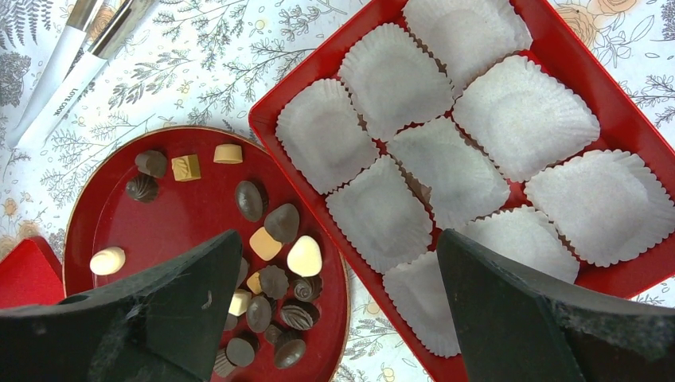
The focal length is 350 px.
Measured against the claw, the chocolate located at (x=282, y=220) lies left.
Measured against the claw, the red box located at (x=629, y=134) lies right.
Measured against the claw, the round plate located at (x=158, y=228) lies left.
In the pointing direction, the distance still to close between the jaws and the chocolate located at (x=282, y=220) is 9.1 cm.
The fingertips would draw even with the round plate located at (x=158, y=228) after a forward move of 11.5 cm.
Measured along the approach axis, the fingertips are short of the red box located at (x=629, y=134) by 9.1 cm.
